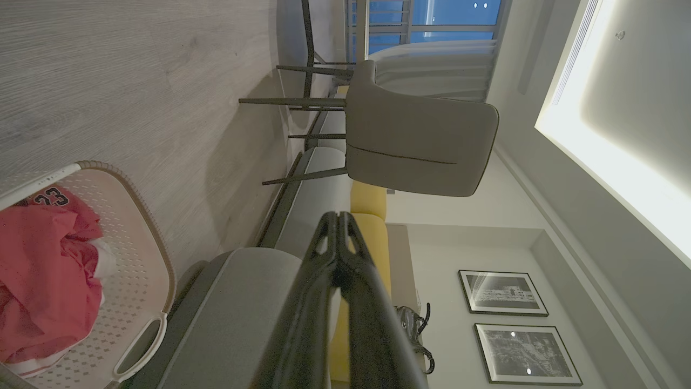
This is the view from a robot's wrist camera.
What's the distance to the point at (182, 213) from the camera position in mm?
~695 mm
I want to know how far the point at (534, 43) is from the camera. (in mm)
~2893 mm
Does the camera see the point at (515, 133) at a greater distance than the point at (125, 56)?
yes
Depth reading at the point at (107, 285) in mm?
~439 mm
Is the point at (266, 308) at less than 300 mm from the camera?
no
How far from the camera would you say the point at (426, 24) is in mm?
~3167 mm
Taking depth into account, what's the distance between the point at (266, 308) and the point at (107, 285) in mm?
~303 mm
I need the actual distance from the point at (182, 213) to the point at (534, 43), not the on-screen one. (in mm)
~3786 mm
